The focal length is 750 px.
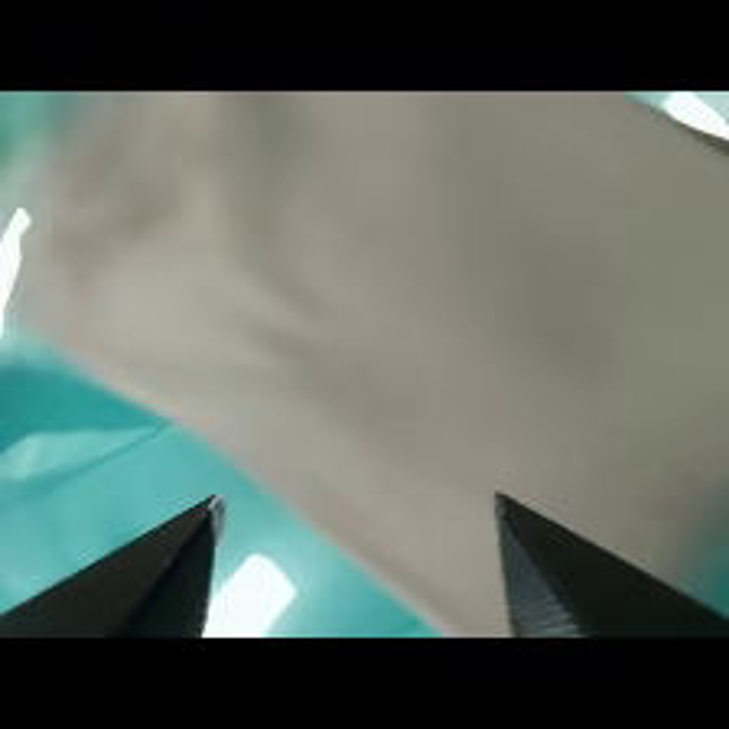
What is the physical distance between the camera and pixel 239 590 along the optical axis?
0.37 metres

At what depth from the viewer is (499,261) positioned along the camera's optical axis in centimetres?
26.9

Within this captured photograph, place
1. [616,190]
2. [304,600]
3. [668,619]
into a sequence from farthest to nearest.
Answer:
[304,600] > [616,190] > [668,619]

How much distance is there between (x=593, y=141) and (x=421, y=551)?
16.6cm

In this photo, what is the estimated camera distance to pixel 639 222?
0.794 feet

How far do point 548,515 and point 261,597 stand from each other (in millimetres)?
150

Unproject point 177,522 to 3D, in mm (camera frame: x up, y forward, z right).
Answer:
(-24, 152, -28)

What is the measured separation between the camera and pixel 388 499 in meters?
0.31

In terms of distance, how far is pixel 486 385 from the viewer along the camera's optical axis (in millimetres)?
280

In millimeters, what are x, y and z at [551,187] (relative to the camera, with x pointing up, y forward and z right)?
(74, 255, 80)

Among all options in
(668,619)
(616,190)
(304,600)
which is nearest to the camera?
(668,619)

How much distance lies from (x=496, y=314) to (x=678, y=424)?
0.07m

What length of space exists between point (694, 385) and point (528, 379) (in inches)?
2.12

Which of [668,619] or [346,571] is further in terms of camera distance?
[346,571]

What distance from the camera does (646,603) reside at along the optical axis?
0.11 m

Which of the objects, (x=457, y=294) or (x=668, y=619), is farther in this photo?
(x=457, y=294)

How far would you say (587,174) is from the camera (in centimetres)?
24.8

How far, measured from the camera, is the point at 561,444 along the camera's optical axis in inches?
10.53

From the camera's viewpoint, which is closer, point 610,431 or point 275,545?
point 610,431

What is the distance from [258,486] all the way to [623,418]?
6.63 inches

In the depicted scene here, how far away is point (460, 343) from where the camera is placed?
0.930 feet

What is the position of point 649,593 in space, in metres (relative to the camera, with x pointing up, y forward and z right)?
(-0.029, 0.114, 0.051)
